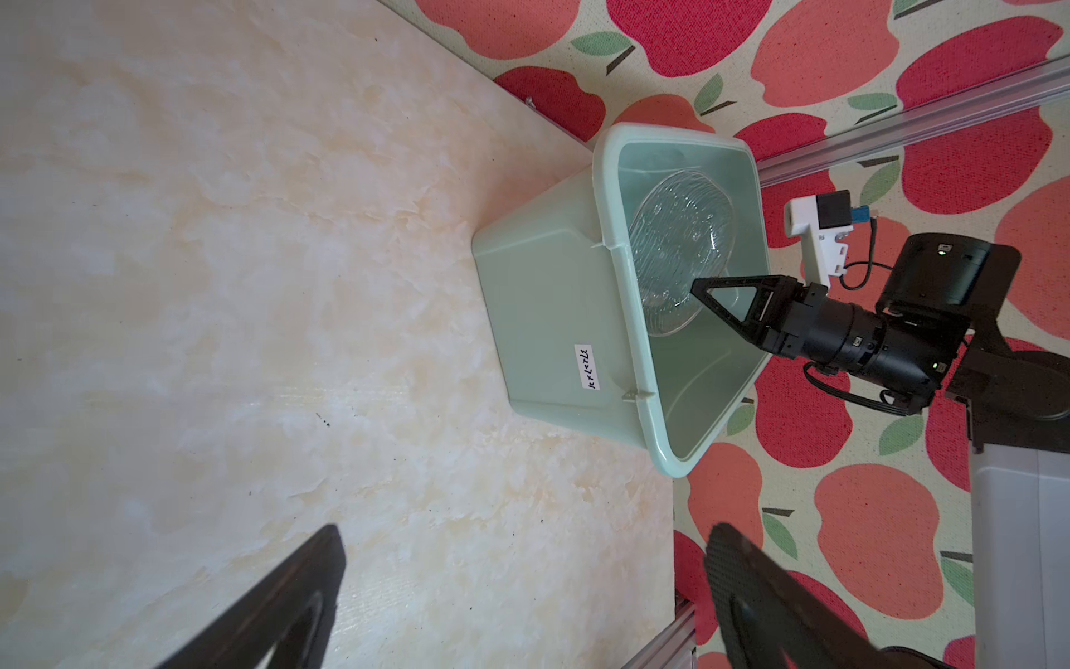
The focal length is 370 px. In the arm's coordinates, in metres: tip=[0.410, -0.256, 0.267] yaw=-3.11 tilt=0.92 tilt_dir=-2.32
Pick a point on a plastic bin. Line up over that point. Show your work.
Plastic bin: at (618, 384)
Spot straight below the gripper: (288, 439)
Offset right in the image ≈ 0.189 m
Offset up in the image ≈ 0.036 m
Image right, in the arm's axes = (cos(yaw), sin(yaw)) = (cos(-3.11), sin(-3.11)) = (-1.000, -0.032)
Image up, in the arm's axes = (-sin(yaw), cos(yaw)) = (0.032, -1.000)
Move = offset right × image right + offset up × image up = 0.189 × (-1.000, -0.032) + 0.036 × (0.032, -1.000) = (-0.188, -0.042) m
Target = tip + move = (0.410, -0.256) + (-0.188, -0.042) = (0.222, -0.298) m
Length of the move = √((-0.188)² + (-0.042)²) = 0.193 m
Already lined up (within 0.02 m)? 0.193 ≥ 0.02, so no
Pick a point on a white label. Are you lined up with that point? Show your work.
White label: at (585, 354)
Spot straight below the gripper: (288, 439)
Offset right in the image ≈ 0.184 m
Offset up in the image ≈ 0.059 m
Image right, in the arm's axes = (cos(yaw), sin(yaw)) = (cos(-3.11), sin(-3.11)) = (-1.000, -0.032)
Image up, in the arm's axes = (-sin(yaw), cos(yaw)) = (0.032, -1.000)
Move = offset right × image right + offset up × image up = 0.184 × (-1.000, -0.032) + 0.059 × (0.032, -1.000) = (-0.182, -0.065) m
Target = tip + move = (0.410, -0.256) + (-0.182, -0.065) = (0.228, -0.321) m
Length of the move = √((-0.182)² + (-0.065)²) = 0.193 m
Lined up (within 0.02 m)? 0.193 ≥ 0.02, so no
